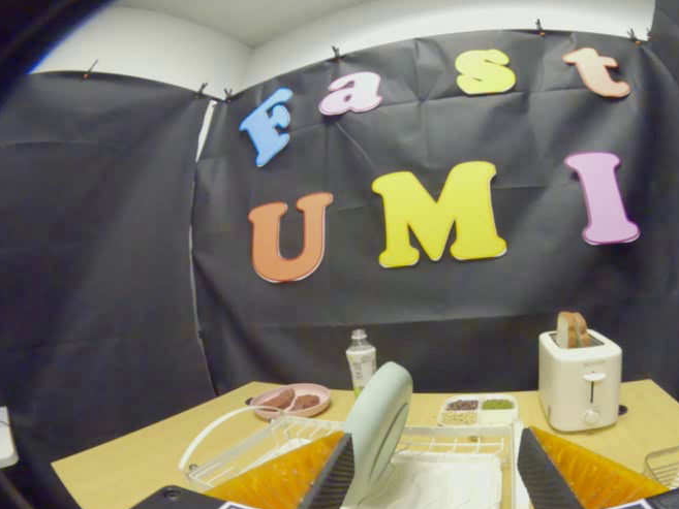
true distance the pink dish at (291, 401) to the seasoning tray at (479, 410) (centimetres) = 46.7
the bottle at (360, 359) to the white toaster at (581, 378) straight line (centimetres) = 42.9
lens-to-white dish rack at (429, 504) distance (centimetres) = 27.1
viewer distance to the seasoning tray at (479, 410) (centimetres) = 56.6
the bottle at (360, 359) depth from viewpoint (centimetres) = 65.0
the pink dish at (291, 401) behind the white toaster at (581, 378) (depth) (centimetres) = 38.9
point (536, 185) vs point (312, 368) nearer = point (536, 185)
